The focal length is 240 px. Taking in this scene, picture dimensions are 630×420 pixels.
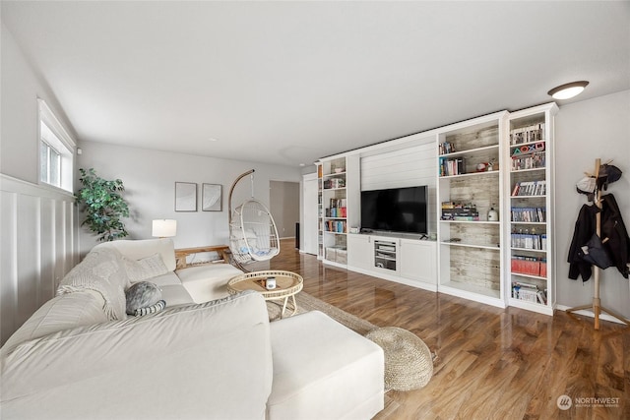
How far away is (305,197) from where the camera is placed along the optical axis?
6.77 m

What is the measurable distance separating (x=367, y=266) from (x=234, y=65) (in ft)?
12.1

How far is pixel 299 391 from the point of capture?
109cm

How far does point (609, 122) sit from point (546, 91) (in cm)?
83

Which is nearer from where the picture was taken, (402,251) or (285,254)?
(402,251)

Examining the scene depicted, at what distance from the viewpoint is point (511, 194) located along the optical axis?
3062mm

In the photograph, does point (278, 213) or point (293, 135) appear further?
point (278, 213)

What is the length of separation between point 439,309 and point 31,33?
14.2ft

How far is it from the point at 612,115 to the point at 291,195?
8.43 m

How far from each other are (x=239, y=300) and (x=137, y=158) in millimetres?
4839

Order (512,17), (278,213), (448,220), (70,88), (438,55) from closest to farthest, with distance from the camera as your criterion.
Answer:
(512,17)
(438,55)
(70,88)
(448,220)
(278,213)

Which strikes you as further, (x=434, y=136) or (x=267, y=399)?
(x=434, y=136)

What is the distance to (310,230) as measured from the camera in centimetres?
666

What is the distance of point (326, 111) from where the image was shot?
2.96 meters

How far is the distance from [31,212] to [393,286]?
405cm

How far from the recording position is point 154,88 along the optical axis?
7.70ft

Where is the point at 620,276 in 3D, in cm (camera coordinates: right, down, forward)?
(323, 71, 258)

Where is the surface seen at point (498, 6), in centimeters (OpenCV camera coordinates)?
(108, -119, 143)

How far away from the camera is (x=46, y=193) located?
7.27 feet

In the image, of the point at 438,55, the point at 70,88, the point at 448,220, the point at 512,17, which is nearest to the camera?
the point at 512,17

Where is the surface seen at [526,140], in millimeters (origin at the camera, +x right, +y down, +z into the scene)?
(2546, -843, 2947)

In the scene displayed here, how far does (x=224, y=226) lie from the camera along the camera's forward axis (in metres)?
5.53

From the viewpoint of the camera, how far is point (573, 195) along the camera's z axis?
2832 millimetres
